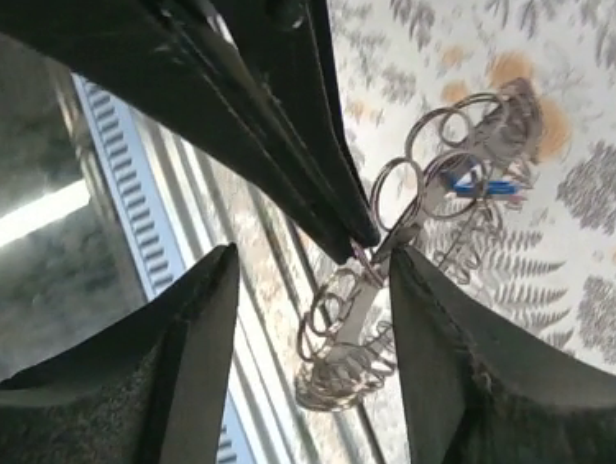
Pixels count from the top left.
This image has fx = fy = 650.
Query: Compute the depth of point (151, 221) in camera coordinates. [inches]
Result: About 20.0 in
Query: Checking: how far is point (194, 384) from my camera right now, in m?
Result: About 0.100 m
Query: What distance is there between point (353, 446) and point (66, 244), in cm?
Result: About 27.8 cm
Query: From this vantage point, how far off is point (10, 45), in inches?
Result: About 21.1 in
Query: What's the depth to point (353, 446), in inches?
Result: About 18.6 in
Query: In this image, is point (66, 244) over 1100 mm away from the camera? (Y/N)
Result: N
